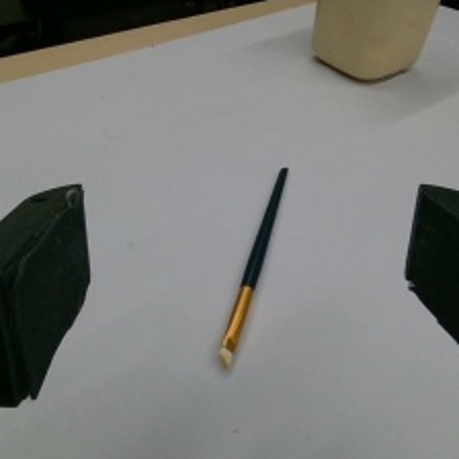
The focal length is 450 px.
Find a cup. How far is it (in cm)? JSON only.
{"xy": [376, 19], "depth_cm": 36.2}
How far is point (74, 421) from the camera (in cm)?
17.5
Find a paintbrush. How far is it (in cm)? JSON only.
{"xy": [259, 265], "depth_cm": 23.4}
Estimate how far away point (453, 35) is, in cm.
50.7
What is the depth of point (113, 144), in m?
0.316
